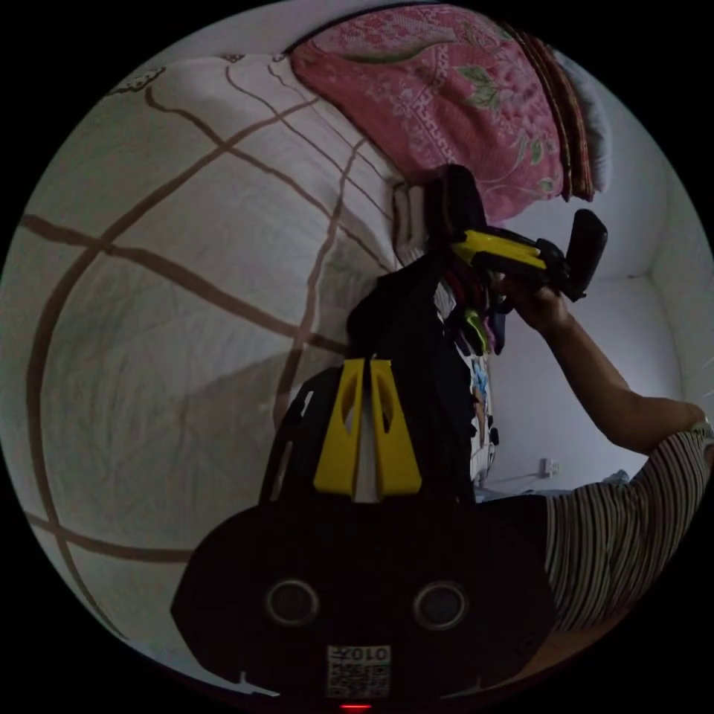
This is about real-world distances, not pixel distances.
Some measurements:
distance from pixel (190, 360) to pixel (523, 382)	232.7 cm
distance from camera to pixel (272, 426)	18.0 cm
pixel (523, 382) z distance from camera	167.3 cm
pixel (194, 341) camera distance	13.2 cm
pixel (190, 360) distance to camera	12.9 cm
depth separation pixel (285, 280) to pixel (310, 184)	5.0 cm
